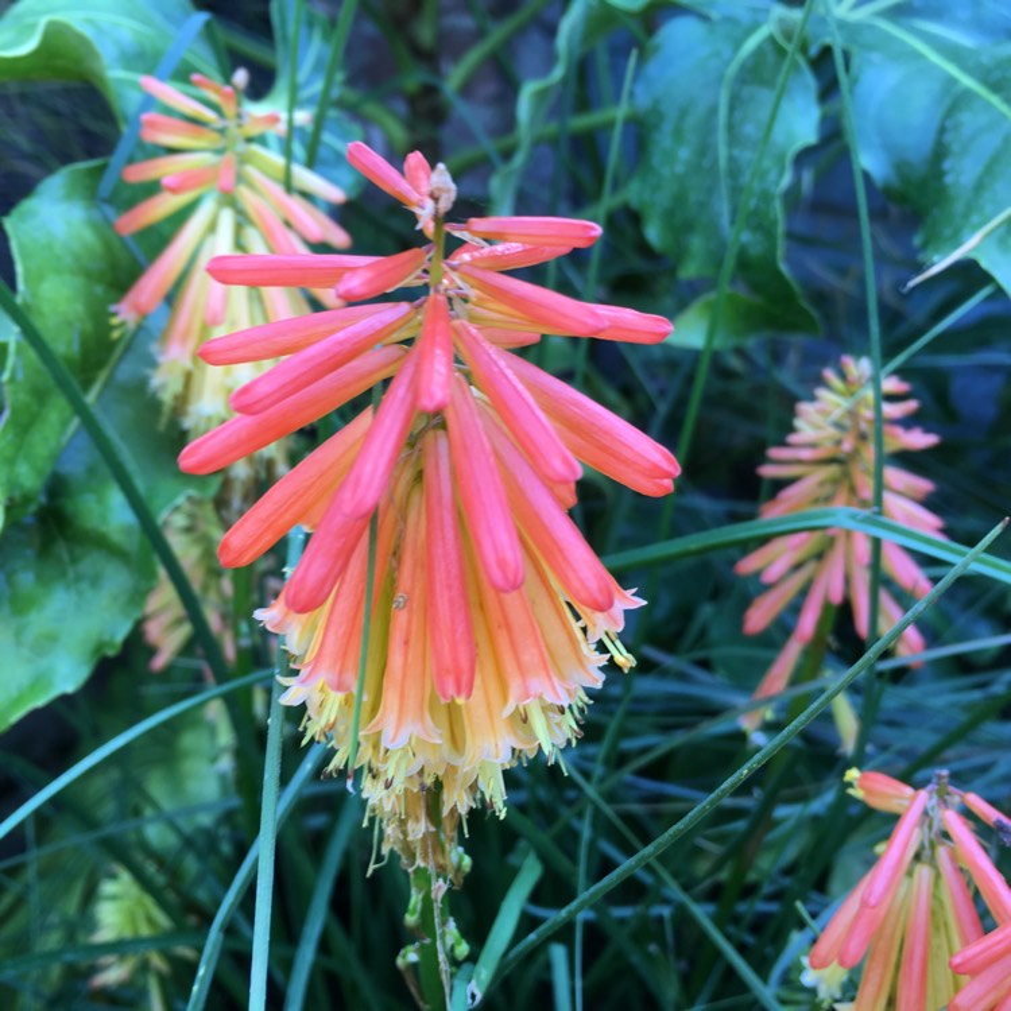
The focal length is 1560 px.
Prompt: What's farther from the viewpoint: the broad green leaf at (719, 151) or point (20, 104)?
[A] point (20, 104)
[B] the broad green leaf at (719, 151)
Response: [A]

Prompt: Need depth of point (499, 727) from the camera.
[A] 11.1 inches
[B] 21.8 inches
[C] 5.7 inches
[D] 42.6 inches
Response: [A]

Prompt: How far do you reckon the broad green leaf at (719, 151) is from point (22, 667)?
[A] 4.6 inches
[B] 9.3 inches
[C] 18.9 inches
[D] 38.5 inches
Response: [B]

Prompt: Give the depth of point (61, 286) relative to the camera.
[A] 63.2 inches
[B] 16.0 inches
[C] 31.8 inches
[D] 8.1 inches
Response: [B]

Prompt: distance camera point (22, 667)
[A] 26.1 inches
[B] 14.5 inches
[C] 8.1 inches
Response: [B]

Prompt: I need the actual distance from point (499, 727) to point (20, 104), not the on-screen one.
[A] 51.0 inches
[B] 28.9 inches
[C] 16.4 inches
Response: [C]

